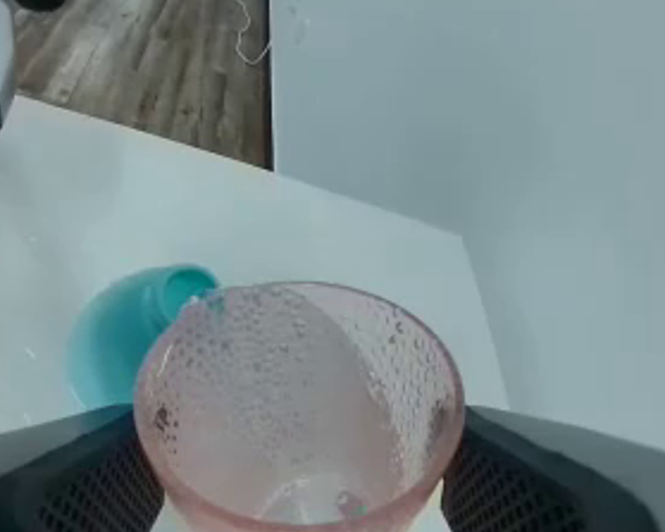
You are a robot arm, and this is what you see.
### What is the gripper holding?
a translucent pink cup

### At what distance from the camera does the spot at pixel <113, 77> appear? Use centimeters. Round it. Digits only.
119

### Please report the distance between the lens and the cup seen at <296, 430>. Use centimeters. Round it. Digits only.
11

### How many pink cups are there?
one

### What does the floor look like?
brown wood planks

